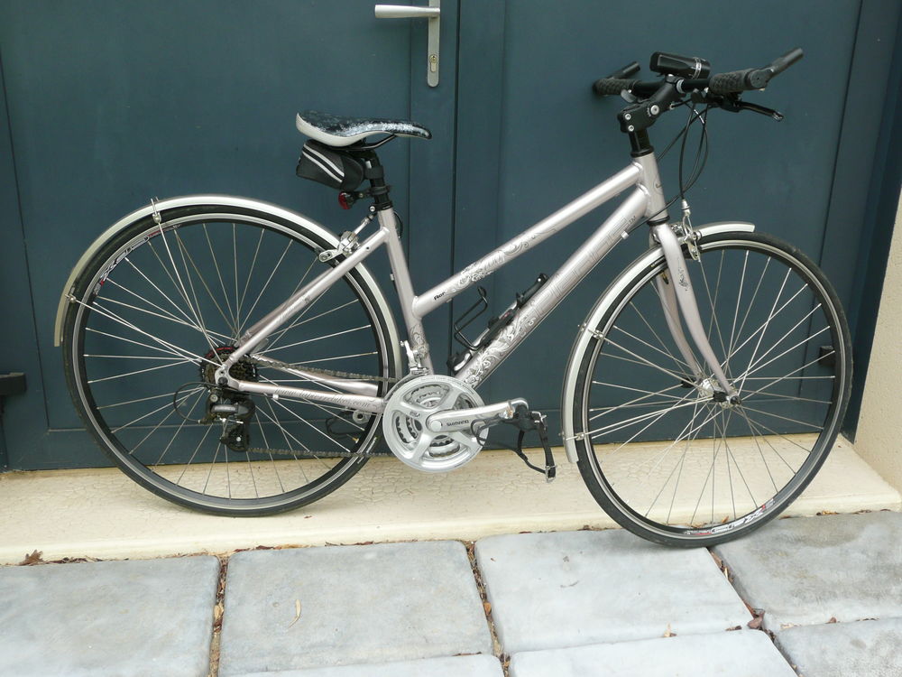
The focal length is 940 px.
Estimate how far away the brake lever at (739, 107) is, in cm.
165.2
